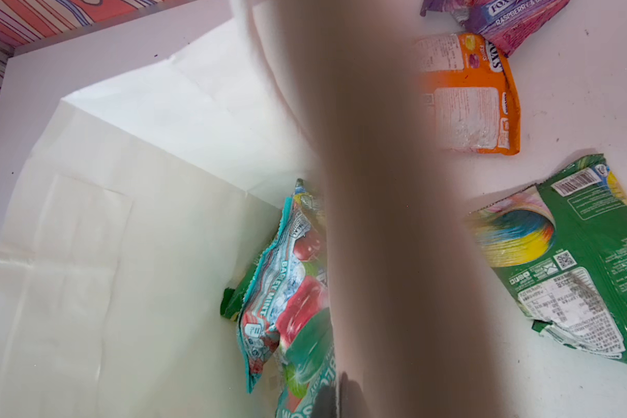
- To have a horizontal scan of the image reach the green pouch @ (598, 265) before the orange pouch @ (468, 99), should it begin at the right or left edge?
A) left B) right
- B
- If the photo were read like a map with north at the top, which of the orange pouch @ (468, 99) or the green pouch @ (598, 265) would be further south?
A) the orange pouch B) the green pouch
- B
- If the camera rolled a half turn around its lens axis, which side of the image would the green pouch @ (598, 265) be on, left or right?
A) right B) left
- B
